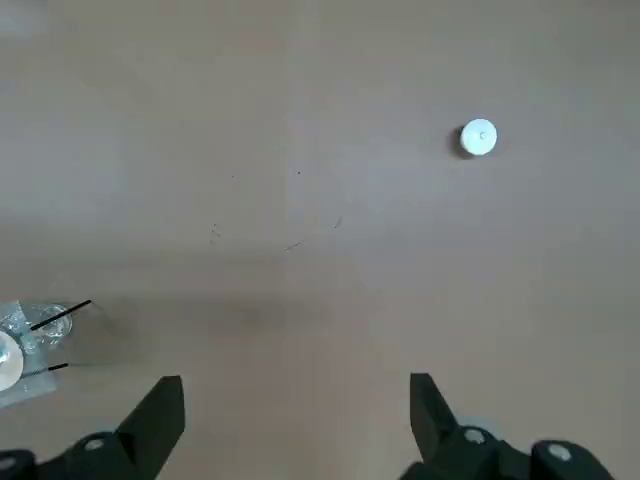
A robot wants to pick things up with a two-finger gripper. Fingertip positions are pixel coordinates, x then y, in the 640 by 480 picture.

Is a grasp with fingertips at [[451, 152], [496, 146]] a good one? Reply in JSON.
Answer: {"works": true}

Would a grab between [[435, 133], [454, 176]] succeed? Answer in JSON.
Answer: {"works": false, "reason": "misses"}

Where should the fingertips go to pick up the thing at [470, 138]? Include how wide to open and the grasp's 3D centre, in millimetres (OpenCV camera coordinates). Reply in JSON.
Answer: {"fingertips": [[464, 118], [483, 160]], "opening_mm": 71, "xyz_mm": [232, -155, 587]}

